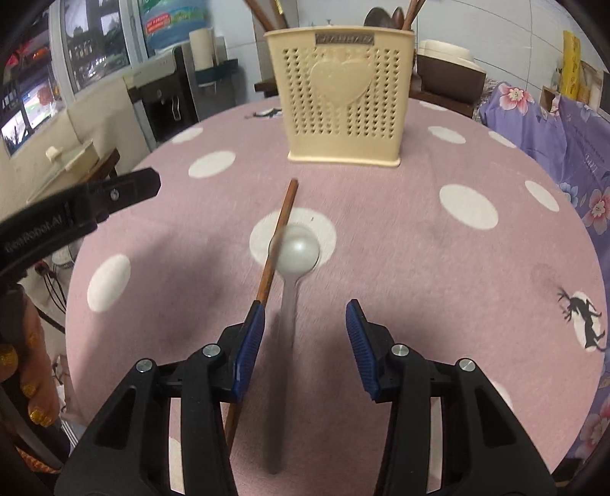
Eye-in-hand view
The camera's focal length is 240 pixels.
the point at (276, 213) distance from viewpoint ... 20.8 centimetres
3D distance between the point at (288, 173) and the point at (255, 287) ... 14.3 centimetres
sensor-to-cream utensil holder at (343, 95) distance ... 19.2 centimetres
dist the cream utensil holder at (343, 95) to the point at (349, 246) ... 14.8 centimetres
further back: the point at (288, 173) or the point at (255, 287) ... The point at (288, 173)
closest between the point at (372, 128) and the point at (167, 348) ... The point at (167, 348)
lens-to-point at (349, 246) distance ... 17.5 centimetres
